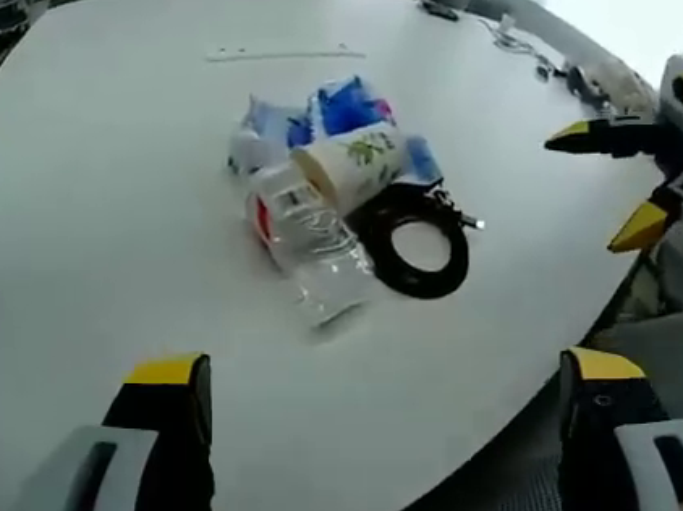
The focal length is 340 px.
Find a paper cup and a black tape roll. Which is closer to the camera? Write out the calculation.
Paper cup: at (350, 165), depth ≈ 25.6 cm
Black tape roll: at (403, 202), depth ≈ 33.8 cm
Compare the depths: 25.6 < 33.8
Closer: paper cup
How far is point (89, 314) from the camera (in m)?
0.18
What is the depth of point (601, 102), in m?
0.97
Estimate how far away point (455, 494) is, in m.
0.17
